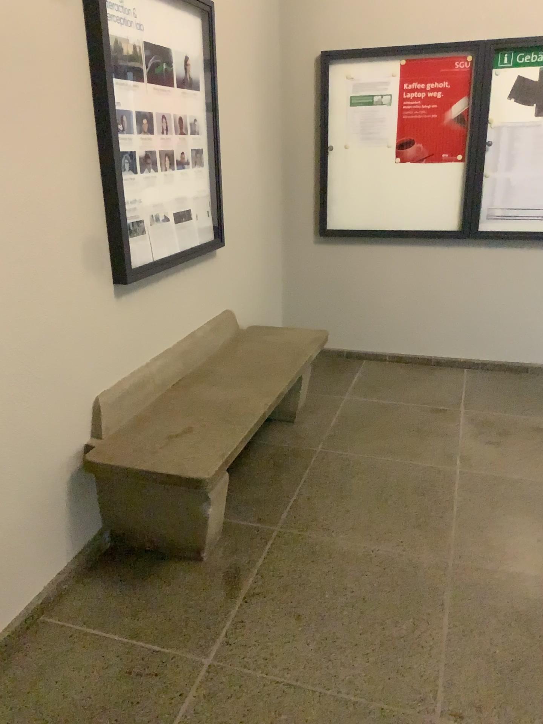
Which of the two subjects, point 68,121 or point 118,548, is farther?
point 118,548

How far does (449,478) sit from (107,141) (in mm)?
2041

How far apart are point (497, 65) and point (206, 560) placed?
10.3 feet

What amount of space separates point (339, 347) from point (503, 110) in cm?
183

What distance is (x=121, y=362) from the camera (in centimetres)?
246

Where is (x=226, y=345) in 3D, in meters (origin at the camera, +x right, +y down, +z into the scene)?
(-0.24, -0.05, 3.26)

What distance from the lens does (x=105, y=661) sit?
1.83 meters

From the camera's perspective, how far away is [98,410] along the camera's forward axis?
2268 mm

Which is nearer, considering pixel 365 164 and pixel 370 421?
pixel 370 421

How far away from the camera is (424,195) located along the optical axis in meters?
3.84

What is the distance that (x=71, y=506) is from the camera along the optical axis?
218 cm

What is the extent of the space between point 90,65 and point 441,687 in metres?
2.25

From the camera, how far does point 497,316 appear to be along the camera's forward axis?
3.91 metres

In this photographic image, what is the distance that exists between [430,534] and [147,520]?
1.11 metres

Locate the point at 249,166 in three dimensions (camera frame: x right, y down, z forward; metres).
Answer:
(-0.13, -1.12, 3.60)

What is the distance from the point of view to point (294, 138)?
13.1 ft

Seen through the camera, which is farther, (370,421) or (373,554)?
(370,421)

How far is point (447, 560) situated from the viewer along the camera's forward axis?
2.23 metres

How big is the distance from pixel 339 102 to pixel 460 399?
2008mm

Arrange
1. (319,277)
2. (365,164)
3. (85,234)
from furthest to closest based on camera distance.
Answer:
(319,277) > (365,164) > (85,234)

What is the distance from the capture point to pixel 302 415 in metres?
3.44

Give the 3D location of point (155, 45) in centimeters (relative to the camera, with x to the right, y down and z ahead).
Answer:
(-46, -124, 242)

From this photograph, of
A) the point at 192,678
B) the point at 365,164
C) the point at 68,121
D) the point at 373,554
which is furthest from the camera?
the point at 365,164
